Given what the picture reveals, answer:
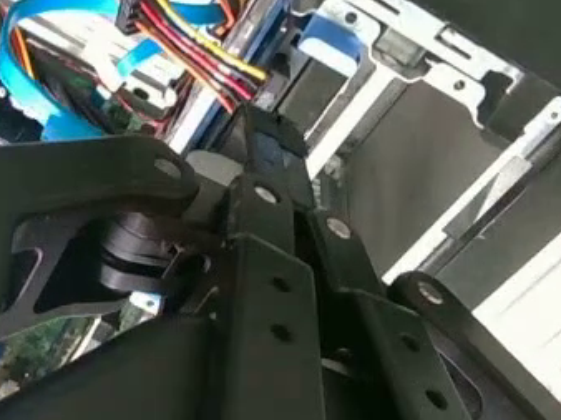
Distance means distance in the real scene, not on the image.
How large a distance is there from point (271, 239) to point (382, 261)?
0.575ft

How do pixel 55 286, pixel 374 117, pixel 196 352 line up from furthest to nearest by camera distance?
pixel 374 117
pixel 55 286
pixel 196 352

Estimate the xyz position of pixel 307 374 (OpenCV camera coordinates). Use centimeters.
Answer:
(0.3, 2.0, 8.2)

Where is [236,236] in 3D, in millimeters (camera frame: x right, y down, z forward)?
(-7, 4, 103)

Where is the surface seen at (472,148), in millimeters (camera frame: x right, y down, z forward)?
(64, -21, 229)

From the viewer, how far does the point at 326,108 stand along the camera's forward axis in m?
0.196

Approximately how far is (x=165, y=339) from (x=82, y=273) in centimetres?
3.2

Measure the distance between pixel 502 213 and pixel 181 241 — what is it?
0.110m

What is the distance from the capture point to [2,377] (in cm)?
45.5

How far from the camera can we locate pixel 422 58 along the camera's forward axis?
0.186 m

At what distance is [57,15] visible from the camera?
33.3 cm

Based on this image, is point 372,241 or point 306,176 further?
point 372,241

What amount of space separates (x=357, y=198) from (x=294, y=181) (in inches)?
7.58

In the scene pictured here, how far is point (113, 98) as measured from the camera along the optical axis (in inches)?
11.80

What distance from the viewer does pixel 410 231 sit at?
27.1cm

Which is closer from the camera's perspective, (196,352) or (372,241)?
(196,352)

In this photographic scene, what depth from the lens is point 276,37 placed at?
0.187 m

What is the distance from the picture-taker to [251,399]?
73 millimetres

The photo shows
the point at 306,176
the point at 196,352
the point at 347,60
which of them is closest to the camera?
the point at 196,352

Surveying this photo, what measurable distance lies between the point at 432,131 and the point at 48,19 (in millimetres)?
203

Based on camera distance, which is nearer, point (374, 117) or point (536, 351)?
point (374, 117)

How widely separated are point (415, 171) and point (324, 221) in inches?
6.39

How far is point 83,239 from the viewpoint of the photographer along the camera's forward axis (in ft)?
0.357
